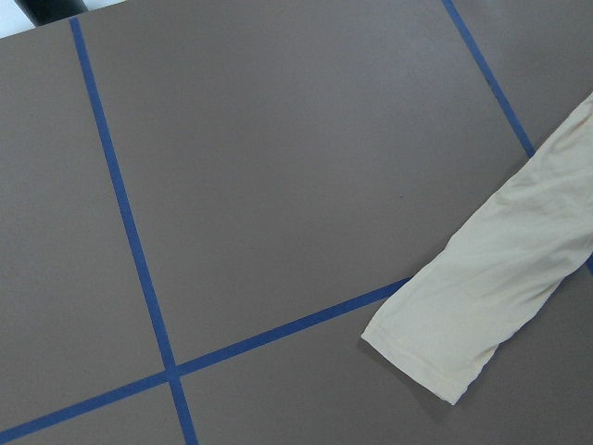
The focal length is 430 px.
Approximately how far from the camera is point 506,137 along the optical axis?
44.2 cm

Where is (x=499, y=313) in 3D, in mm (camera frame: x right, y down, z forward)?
(184, 81, 392)

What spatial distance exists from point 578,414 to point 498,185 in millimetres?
217

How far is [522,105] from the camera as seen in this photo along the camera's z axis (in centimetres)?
45.1

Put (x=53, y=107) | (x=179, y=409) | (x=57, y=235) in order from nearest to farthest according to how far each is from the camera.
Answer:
(x=179, y=409)
(x=57, y=235)
(x=53, y=107)

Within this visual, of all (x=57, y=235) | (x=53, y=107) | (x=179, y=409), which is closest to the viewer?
(x=179, y=409)

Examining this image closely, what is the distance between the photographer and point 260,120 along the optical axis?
44.4cm

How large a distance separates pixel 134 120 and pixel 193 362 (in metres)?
0.249

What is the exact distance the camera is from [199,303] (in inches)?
15.62

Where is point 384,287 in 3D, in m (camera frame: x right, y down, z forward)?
(0.081, 0.059, 0.402)

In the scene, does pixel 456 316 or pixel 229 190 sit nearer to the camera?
pixel 456 316

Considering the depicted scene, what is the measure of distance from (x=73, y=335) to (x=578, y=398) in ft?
1.486

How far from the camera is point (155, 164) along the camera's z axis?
1.413ft

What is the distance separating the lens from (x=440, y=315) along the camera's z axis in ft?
1.281

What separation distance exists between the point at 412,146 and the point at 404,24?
0.482 ft

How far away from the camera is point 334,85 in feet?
1.493

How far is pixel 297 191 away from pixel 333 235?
56 mm

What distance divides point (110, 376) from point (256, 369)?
128mm

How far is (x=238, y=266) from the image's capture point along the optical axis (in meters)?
0.406

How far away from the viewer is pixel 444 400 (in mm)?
377

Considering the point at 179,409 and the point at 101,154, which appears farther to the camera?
the point at 101,154

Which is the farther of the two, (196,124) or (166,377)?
(196,124)

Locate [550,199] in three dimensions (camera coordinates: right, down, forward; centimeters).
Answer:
(24.6, -2.4, 41.7)
